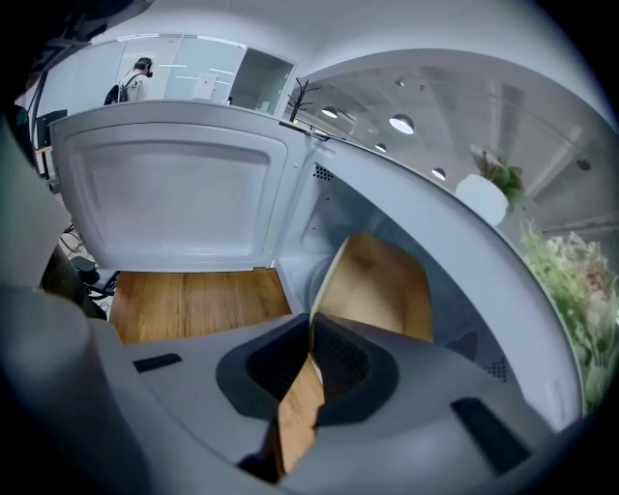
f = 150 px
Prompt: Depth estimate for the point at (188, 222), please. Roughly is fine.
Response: About 0.16 m.

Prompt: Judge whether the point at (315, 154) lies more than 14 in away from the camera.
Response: no

